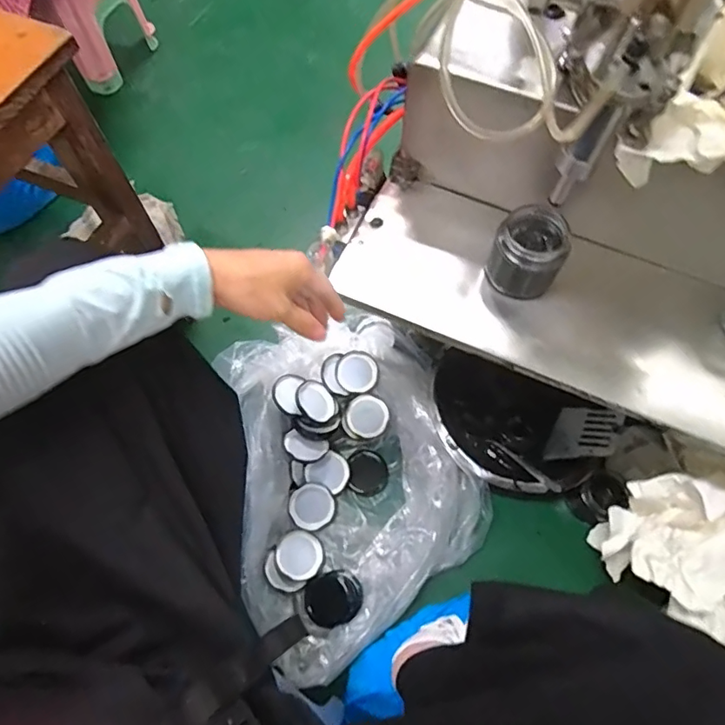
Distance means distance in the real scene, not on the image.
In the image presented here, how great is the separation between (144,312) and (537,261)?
0.335 meters

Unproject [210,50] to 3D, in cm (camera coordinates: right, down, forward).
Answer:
(-33.0, -67.8, 112.5)

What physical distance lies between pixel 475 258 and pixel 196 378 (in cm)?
32.5

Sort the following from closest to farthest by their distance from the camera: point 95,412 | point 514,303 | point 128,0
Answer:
point 95,412 < point 514,303 < point 128,0

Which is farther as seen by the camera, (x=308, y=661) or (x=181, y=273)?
(x=308, y=661)

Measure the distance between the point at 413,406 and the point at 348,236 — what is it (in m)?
0.297

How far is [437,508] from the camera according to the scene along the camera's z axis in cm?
70.2

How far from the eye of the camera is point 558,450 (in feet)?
2.458

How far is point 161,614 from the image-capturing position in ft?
1.302

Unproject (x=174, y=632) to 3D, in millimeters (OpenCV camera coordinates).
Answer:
(-145, 208, 397)

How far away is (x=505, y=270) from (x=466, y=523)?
0.353 metres

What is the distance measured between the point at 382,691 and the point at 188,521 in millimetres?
327

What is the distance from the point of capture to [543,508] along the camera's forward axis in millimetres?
754

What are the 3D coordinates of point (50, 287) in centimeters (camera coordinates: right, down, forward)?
(-19.4, -4.7, 32.2)

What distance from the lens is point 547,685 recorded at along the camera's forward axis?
1.187 feet

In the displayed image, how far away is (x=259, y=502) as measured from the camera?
0.693m

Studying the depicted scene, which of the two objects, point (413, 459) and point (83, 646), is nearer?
point (83, 646)

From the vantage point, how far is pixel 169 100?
1.061 metres

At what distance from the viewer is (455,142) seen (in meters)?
0.540

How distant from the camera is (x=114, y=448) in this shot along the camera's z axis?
403 mm

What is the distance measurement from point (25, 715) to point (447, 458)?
1.725 feet

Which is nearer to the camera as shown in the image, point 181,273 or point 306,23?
point 181,273

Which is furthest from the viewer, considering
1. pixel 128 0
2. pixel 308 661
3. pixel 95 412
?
pixel 128 0
